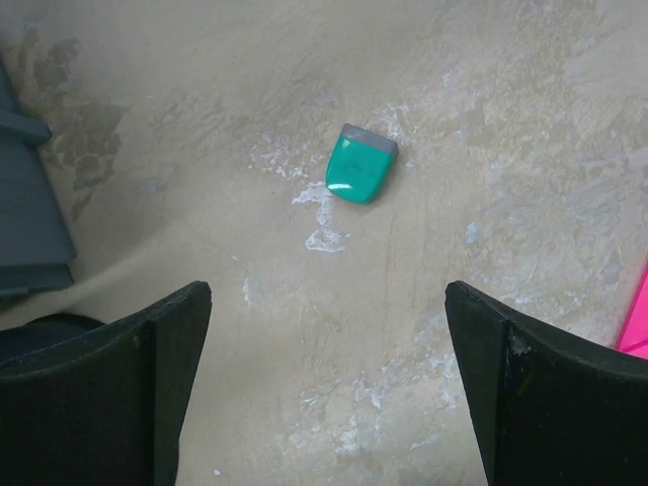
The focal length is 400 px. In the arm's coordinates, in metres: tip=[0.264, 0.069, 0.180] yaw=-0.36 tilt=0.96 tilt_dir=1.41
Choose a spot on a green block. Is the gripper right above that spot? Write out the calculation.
Green block: pixel (362, 157)
Where the gripper would land: (386, 276)
Gap right in the image ≈ -0.013 m
Gap up in the image ≈ 0.088 m
Image right, in the arm's axes = (cos(yaw), sin(yaw)) = (cos(-0.36), sin(-0.36)) = (0.936, -0.352)
Image up, in the arm's axes = (-sin(yaw), cos(yaw)) = (0.352, 0.936)
Move = gap right × image right + gap up × image up = -0.013 × (0.936, -0.352) + 0.088 × (0.352, 0.936) = (0.019, 0.087) m
Target = tip + move = (0.264, 0.069) + (0.019, 0.087) = (0.283, 0.156) m
Distance to move = √(0.019² + 0.087²) = 0.089 m
Lined up (within 0.02 m)? 0.089 ≥ 0.02, so no
